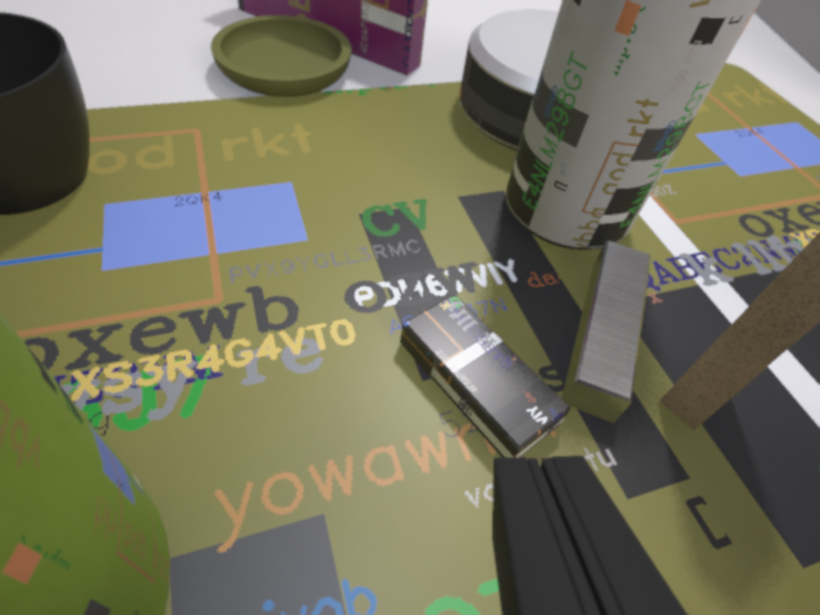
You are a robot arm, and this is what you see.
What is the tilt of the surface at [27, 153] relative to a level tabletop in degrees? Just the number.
82

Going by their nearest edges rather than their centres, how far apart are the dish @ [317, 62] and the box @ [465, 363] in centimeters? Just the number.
14.3

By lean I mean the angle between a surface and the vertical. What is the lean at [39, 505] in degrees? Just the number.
0

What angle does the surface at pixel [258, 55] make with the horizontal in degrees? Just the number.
0

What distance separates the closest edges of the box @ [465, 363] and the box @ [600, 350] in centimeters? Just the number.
0.6

